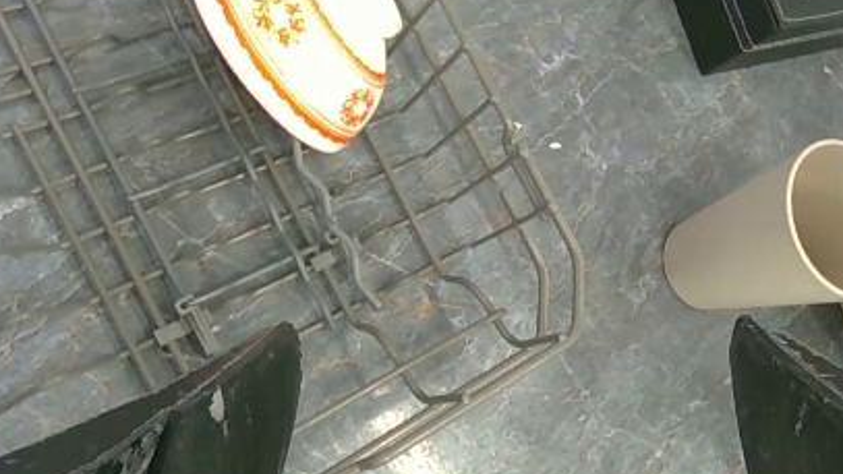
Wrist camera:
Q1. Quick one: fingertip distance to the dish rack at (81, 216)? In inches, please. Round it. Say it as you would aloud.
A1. twelve inches

